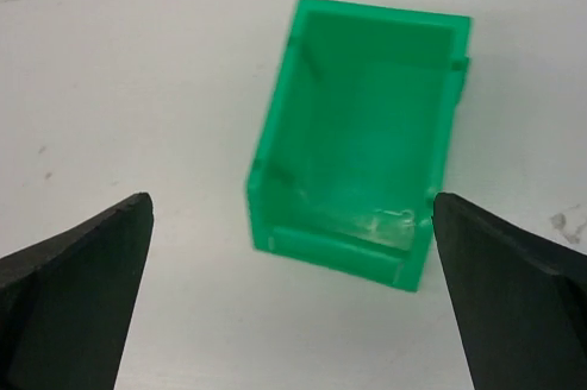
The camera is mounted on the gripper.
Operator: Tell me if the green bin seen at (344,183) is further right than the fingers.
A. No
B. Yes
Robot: B
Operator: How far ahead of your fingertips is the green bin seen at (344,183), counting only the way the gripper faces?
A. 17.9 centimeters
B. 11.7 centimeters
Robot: B
